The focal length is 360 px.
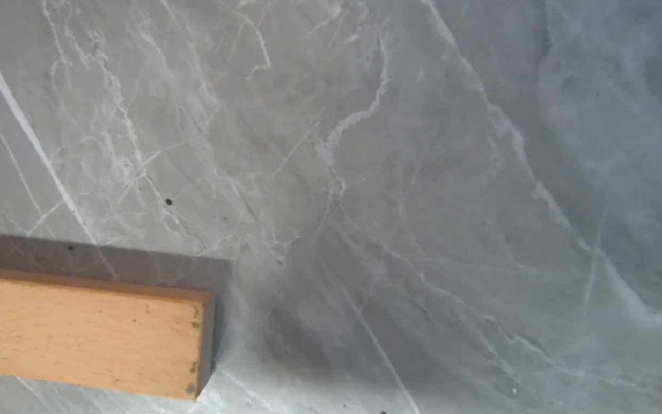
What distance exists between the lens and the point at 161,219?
0.119 m

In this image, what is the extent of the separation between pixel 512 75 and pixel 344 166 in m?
0.060

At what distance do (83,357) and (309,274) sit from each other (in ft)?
0.249

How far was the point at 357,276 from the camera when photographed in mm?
122

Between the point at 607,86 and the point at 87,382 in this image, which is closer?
the point at 87,382

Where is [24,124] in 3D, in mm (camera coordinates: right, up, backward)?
(-108, 27, -117)

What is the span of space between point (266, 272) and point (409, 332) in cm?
5.1

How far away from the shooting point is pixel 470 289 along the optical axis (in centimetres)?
12.4

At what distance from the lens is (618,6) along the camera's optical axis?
0.131m

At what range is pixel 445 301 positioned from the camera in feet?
0.406

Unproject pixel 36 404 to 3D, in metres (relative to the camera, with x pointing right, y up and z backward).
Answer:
(-0.106, -0.066, -0.113)

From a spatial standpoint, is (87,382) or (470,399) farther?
(470,399)

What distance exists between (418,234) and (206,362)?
0.080 m

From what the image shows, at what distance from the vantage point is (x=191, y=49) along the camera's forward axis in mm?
122

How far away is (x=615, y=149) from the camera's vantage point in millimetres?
129

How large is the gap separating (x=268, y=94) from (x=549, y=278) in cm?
10.9

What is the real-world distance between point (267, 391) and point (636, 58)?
0.156 meters

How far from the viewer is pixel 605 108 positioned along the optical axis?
0.130 m

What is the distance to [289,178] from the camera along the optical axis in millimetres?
122

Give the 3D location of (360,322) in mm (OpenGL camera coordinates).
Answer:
(9, -37, -122)
